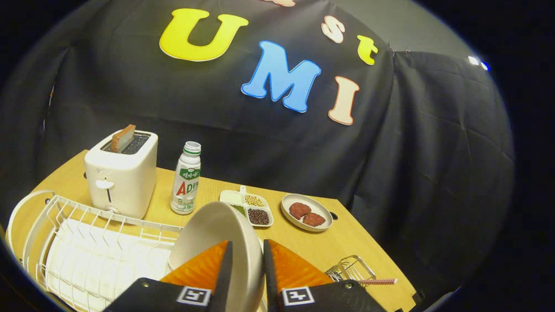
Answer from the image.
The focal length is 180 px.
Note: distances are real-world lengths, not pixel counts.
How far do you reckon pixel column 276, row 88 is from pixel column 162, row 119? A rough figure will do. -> 49 cm
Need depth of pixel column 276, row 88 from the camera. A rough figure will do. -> 74 cm
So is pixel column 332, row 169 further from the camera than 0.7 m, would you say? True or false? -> true
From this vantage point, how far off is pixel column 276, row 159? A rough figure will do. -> 85 cm
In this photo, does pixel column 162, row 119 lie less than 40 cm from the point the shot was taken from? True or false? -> false
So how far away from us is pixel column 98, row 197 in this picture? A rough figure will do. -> 20 cm
